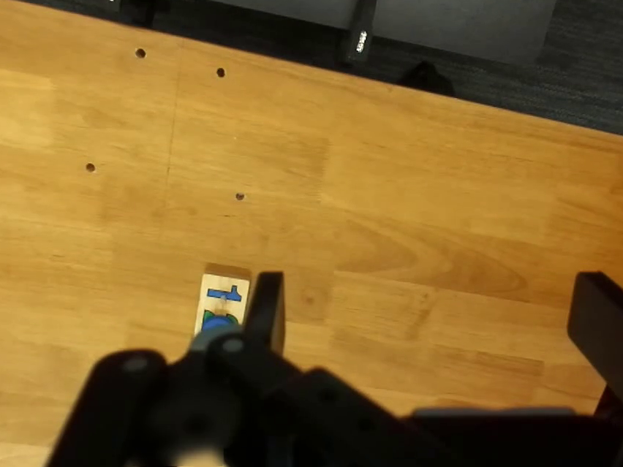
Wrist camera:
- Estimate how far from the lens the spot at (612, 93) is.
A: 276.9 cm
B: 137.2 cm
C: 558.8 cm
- B
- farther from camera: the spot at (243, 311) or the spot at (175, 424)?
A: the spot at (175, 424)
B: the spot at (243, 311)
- B
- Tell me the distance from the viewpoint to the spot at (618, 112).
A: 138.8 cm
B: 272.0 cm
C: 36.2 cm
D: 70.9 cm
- A
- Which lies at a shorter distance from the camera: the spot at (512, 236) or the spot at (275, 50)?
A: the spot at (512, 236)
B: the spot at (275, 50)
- A
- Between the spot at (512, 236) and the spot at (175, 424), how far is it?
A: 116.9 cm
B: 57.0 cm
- B
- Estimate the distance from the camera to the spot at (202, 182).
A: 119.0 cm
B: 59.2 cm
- B
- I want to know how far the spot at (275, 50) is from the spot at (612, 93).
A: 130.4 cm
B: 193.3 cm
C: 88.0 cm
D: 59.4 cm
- C
